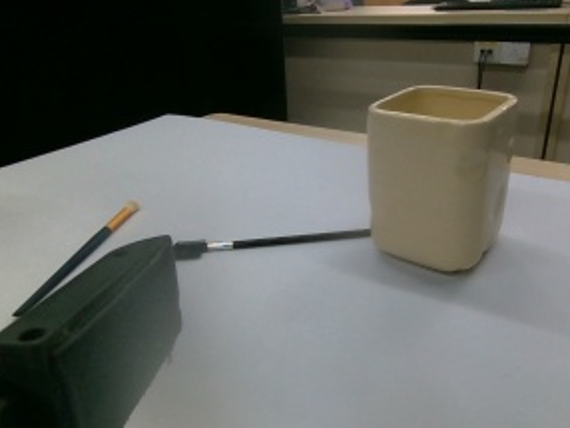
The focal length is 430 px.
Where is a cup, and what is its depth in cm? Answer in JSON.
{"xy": [439, 174], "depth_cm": 26.3}
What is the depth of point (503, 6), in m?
1.480
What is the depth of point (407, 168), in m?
0.273
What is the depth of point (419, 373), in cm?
22.9
